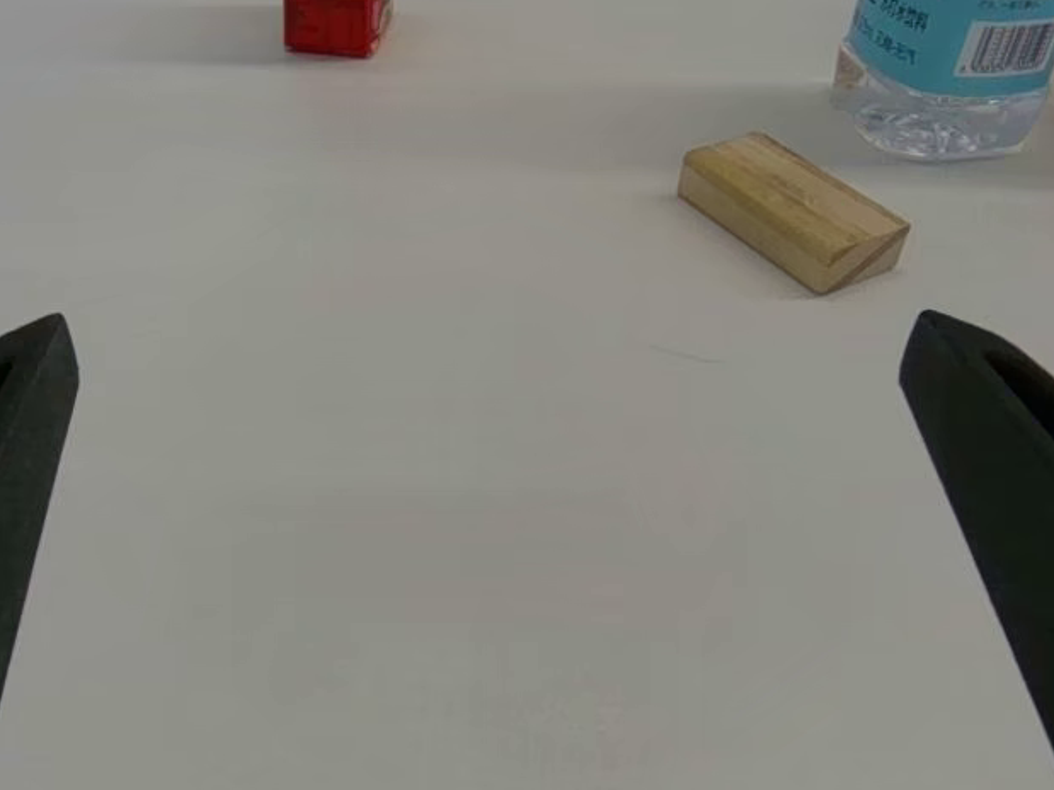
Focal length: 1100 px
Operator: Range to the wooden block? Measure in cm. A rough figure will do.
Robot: 31 cm from the camera.
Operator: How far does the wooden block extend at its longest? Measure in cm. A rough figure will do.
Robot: 7 cm.
